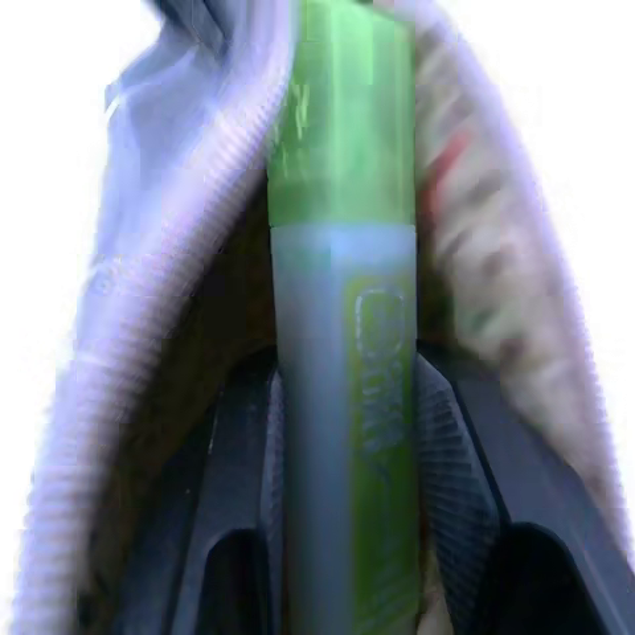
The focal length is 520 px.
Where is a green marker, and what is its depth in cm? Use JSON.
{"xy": [340, 166], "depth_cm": 7.6}
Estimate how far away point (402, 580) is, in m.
0.08
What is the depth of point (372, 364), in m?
0.08
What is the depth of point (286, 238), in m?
0.08
